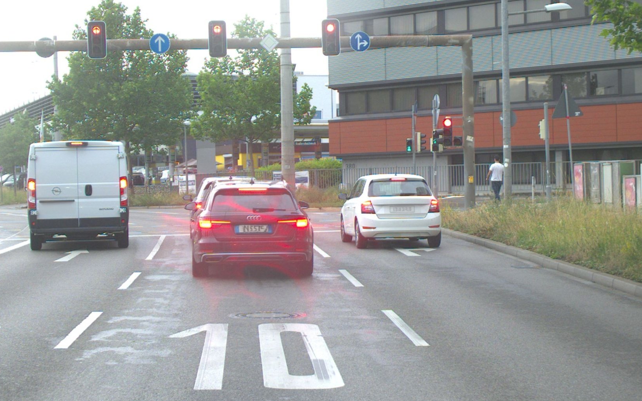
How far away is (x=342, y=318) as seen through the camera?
13857 millimetres

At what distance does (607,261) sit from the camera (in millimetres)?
19656

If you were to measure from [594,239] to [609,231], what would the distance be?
0.40 m

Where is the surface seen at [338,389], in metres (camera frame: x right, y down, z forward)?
(0.12, 1.34, 9.61)

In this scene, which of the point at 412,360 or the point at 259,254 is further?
the point at 259,254

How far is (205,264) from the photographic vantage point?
19451 mm

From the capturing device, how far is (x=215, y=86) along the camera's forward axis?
6288 cm

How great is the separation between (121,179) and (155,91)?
1618 inches

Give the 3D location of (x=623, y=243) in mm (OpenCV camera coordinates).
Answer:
(4589, 654, 20429)

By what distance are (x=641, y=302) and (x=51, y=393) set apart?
27.7ft

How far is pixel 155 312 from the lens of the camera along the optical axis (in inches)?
569

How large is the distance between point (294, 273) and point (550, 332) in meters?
7.50

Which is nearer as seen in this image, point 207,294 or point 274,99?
point 207,294

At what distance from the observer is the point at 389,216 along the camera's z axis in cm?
2590

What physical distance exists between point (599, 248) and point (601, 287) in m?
3.28

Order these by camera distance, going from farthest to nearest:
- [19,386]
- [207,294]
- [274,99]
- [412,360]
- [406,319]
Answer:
[274,99] → [207,294] → [406,319] → [412,360] → [19,386]

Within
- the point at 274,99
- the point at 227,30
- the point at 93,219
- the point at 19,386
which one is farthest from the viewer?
the point at 274,99

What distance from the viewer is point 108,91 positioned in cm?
6806

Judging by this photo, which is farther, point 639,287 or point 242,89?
point 242,89

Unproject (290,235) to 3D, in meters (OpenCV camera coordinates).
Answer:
(-0.42, 0.49, 19.04)

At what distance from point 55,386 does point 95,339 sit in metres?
2.77

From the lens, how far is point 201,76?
70.0m

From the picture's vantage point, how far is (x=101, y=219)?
27.3 meters
